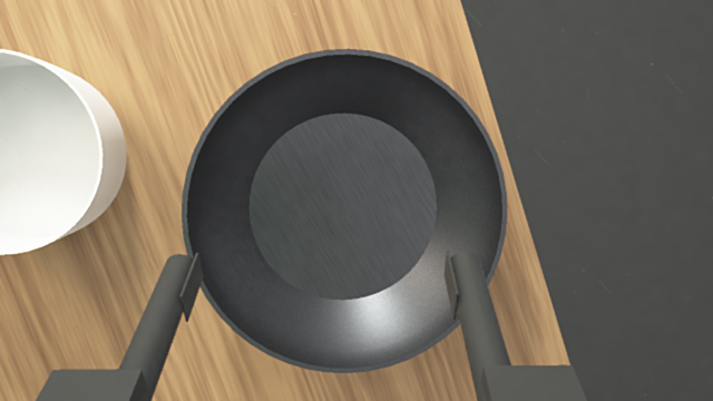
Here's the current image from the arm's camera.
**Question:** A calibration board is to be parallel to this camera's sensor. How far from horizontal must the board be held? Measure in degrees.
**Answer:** 7

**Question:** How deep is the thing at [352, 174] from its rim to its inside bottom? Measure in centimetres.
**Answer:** 3

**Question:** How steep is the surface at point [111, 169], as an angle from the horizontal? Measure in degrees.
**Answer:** 88

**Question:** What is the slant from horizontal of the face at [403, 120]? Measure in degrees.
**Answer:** 47

